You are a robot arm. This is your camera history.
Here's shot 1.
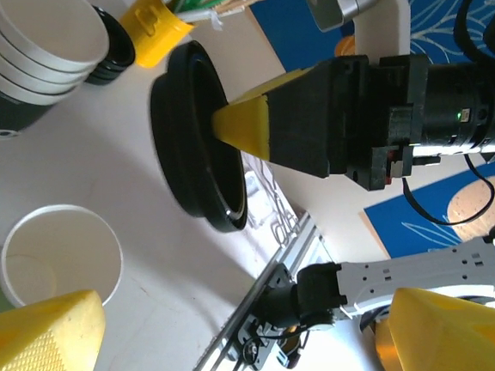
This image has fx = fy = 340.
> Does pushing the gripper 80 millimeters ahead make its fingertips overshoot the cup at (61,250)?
No.
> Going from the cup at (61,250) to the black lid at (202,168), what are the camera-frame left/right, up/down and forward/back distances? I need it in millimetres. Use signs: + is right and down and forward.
(+140, -64, -167)
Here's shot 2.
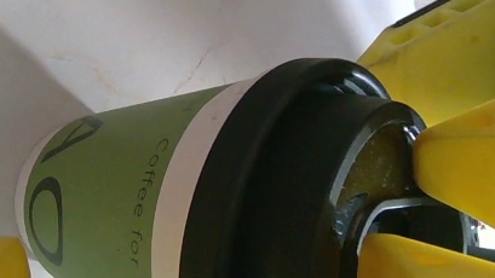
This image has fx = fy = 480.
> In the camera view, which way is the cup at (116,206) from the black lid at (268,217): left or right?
left
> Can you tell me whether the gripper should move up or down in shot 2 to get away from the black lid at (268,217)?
down
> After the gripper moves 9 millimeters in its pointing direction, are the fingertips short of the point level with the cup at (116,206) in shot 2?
Yes.
